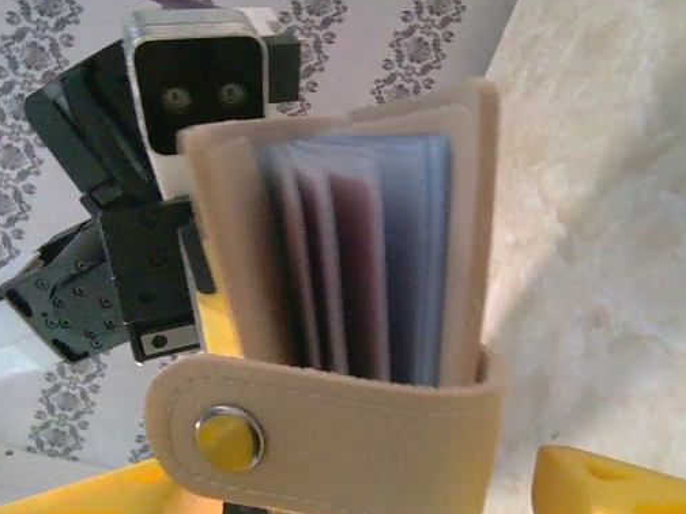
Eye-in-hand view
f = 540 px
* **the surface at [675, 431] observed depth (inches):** 8.4
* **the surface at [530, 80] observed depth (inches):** 18.8
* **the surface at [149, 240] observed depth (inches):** 7.8
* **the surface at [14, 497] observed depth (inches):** 15.2
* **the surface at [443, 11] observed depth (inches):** 25.5
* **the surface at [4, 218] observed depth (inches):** 26.1
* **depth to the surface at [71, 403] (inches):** 29.1
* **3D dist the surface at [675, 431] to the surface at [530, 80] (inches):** 13.9
